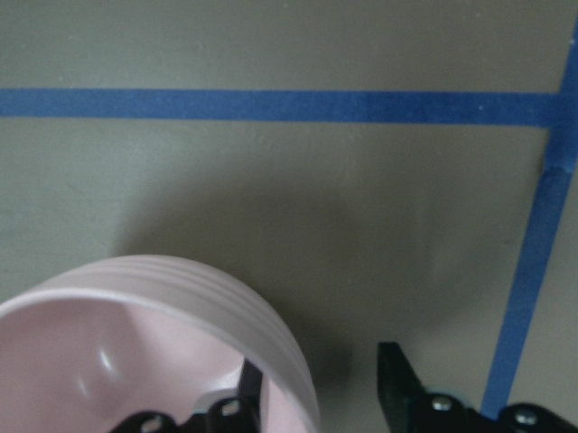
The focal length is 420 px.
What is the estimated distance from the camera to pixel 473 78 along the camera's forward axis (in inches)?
4.87

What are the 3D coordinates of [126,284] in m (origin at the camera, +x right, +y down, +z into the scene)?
(-0.043, 0.018, 0.110)

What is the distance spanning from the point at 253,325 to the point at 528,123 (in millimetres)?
102

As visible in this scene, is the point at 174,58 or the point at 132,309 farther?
the point at 132,309

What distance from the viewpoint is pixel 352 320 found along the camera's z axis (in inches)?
6.51

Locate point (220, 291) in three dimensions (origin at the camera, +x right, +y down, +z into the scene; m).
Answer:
(-0.020, 0.021, 0.119)

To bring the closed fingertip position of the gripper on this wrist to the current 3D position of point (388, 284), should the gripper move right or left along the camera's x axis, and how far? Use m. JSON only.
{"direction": "right", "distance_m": 0.025}

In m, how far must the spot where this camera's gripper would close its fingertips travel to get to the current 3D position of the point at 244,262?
0.051

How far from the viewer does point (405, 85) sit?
127 mm

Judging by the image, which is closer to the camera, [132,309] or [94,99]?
[94,99]

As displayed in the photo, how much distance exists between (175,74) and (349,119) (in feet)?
0.190

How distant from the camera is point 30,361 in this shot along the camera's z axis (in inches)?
5.89

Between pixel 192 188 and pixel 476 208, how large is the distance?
0.098 m

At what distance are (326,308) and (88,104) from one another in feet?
0.374

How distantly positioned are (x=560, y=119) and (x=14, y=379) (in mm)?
199

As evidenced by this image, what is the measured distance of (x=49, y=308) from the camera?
0.477ft

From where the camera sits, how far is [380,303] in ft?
0.527

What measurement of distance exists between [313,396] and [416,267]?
0.059 meters

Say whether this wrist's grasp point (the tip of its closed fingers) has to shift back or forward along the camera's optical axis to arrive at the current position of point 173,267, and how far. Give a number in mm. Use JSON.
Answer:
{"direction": "back", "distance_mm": 30}

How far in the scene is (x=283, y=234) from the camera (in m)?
0.154

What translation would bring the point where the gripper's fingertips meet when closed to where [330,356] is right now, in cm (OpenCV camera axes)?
(0.5, 0.0, 1.4)

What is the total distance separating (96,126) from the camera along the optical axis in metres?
0.147

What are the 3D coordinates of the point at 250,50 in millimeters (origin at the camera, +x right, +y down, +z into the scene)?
(-12, -52, 130)

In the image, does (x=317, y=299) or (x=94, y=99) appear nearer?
(x=94, y=99)

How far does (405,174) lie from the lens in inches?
5.46
